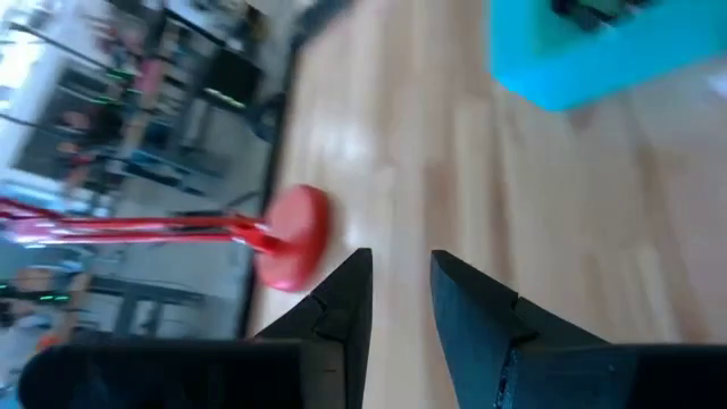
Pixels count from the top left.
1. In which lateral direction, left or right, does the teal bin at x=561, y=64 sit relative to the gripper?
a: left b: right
b: right
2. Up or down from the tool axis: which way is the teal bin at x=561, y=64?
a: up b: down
a: up
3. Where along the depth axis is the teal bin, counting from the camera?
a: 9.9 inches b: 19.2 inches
a: 9.9 inches
